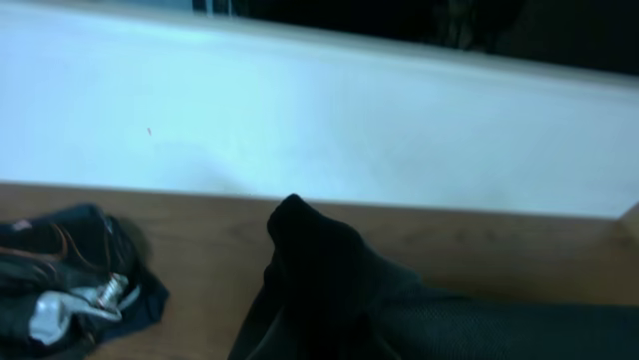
- true distance the point at (230,140) to the point at (200,332): 0.35 meters
- sensor-to-point at (595,288) distance: 0.74 meters
- estimated depth of the point at (185,68): 0.55 meters
- d(the point at (185,68), the point at (238,245)): 0.35 meters
- farther from lens, the point at (142,204) or the point at (538,235): The point at (538,235)
- closest between the point at (238,245) and the point at (200,332): The point at (200,332)
